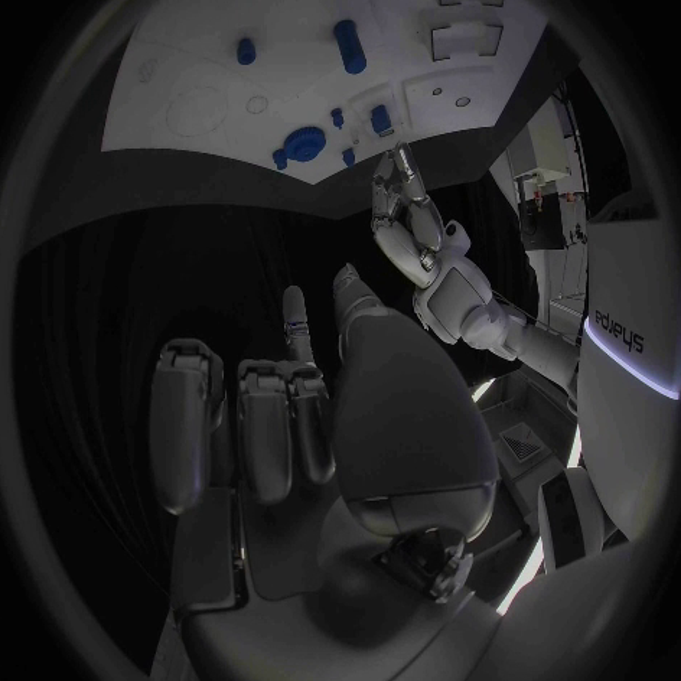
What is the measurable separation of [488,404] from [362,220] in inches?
112.90

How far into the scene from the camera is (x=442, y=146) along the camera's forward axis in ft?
0.954

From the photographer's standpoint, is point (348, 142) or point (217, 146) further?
point (348, 142)

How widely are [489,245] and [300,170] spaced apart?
1334 millimetres

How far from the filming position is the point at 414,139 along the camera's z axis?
0.263 meters

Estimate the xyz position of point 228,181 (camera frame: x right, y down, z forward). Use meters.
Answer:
(-0.188, -0.216, 0.251)

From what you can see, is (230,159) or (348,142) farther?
(348,142)

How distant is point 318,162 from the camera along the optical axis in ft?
0.980

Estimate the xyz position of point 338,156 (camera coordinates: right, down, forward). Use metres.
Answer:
(-0.003, -0.272, 0.295)

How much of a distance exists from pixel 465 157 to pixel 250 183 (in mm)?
494

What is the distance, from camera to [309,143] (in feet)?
0.702

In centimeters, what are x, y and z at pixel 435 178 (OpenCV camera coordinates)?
(29.6, -40.5, 48.2)

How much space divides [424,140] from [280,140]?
0.264 m

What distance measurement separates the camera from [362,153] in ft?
0.991

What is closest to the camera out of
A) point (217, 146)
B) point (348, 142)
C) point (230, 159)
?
point (217, 146)

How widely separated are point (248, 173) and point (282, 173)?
68 mm

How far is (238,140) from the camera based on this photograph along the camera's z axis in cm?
17.3

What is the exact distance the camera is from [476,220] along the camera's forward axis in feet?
3.247

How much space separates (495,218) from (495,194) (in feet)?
0.460

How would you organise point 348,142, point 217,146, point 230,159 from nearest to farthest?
point 217,146 < point 230,159 < point 348,142

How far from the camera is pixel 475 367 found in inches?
46.09

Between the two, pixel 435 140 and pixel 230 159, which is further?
pixel 435 140

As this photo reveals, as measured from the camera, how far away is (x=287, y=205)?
48.4cm
